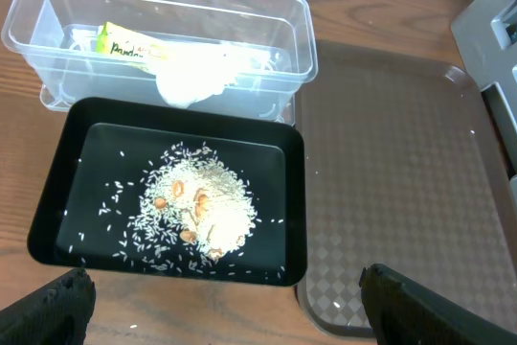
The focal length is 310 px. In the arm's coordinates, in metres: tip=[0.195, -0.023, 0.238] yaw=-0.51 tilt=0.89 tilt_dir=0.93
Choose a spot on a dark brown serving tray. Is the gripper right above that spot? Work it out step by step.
Dark brown serving tray: at (412, 209)
Going straight down, the gripper lands at: (184, 302)
Error right in the image ≈ 0.281 m
Error up in the image ≈ 0.114 m
Image right, in the arm's axes = (cos(yaw), sin(yaw)) = (cos(-0.51), sin(-0.51)) = (0.873, -0.488)
Image up, in the arm's axes = (-sin(yaw), cos(yaw)) = (0.488, 0.873)
Move = error right · image right + error up · image up = 0.281 · (0.873, -0.488) + 0.114 · (0.488, 0.873) = (0.301, -0.038) m
New position = tip + move = (0.195, -0.023) + (0.301, -0.038) = (0.496, -0.061) m
Length of the move = √(0.301² + (-0.038)²) = 0.303 m
Lined up (within 0.02 m)? 0.303 ≥ 0.02, so no
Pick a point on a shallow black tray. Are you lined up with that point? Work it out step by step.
Shallow black tray: at (110, 126)
Going straight down, the gripper lands at: (184, 302)
Error right in the image ≈ -0.104 m
Error up in the image ≈ 0.200 m
Image right, in the arm's axes = (cos(yaw), sin(yaw)) = (cos(-0.51), sin(-0.51)) = (0.873, -0.488)
Image up, in the arm's axes = (-sin(yaw), cos(yaw)) = (0.488, 0.873)
Move = error right · image right + error up · image up = -0.104 · (0.873, -0.488) + 0.200 · (0.488, 0.873) = (0.007, 0.225) m
New position = tip + move = (0.195, -0.023) + (0.007, 0.225) = (0.202, 0.202) m
Length of the move = √(0.007² + 0.225²) = 0.225 m
Lined up (within 0.02 m)? 0.225 ≥ 0.02, so no
